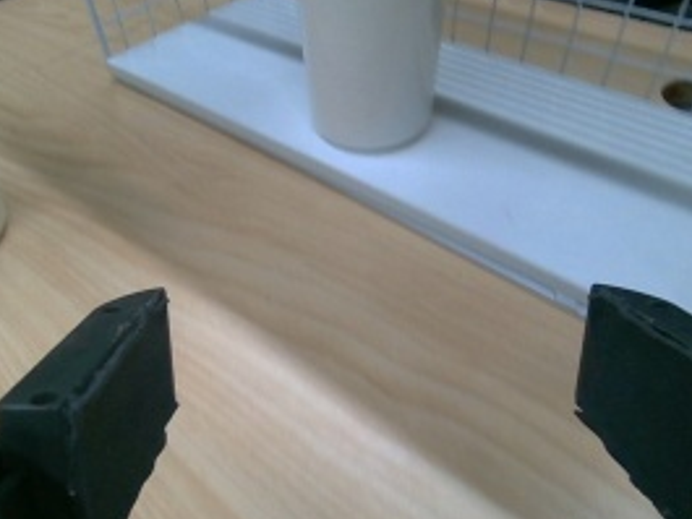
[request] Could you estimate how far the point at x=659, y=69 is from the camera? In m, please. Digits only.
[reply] 0.379
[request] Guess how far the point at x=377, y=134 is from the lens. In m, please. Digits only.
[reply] 0.288
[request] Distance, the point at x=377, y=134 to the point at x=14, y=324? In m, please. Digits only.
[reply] 0.192
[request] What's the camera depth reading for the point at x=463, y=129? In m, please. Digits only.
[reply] 0.313
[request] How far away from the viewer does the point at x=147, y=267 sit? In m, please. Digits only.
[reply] 0.268
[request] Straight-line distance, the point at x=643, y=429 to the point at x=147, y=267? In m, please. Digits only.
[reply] 0.233
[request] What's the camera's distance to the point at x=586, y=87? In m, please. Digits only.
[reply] 0.338
